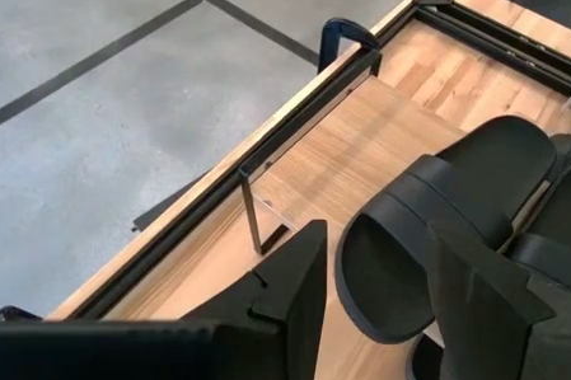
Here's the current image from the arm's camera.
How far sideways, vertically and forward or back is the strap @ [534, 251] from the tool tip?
It needs 12.2 cm right, 9.7 cm down and 15.7 cm forward.
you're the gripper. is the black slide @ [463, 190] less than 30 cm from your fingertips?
yep
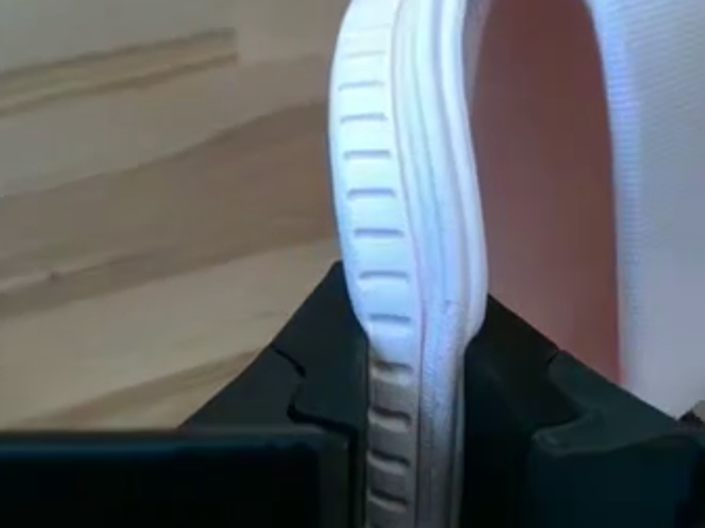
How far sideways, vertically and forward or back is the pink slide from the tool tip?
It needs 3.6 cm right, 3.3 cm up and 0.8 cm forward.
